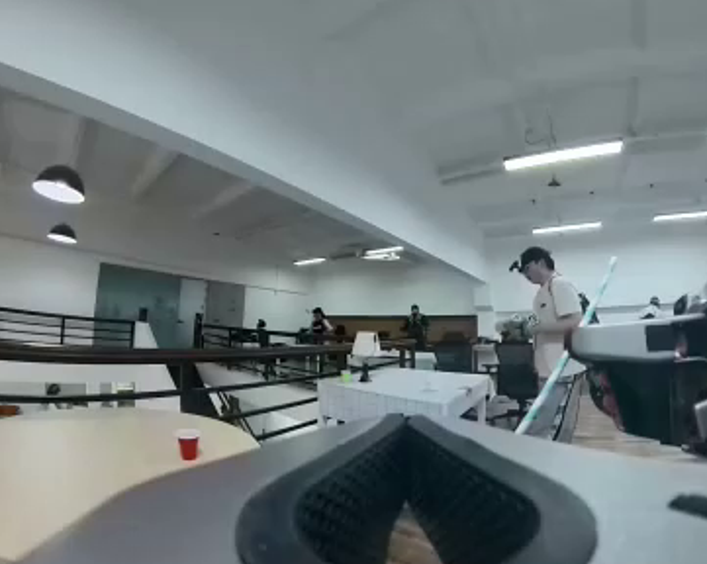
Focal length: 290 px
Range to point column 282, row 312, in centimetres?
809.8 centimetres
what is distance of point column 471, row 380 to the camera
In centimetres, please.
195.2 centimetres
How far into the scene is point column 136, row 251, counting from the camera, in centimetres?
586.7 centimetres
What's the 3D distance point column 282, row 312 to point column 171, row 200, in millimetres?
3900 millimetres
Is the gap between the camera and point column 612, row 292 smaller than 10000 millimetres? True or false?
true
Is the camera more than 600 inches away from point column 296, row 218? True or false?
false
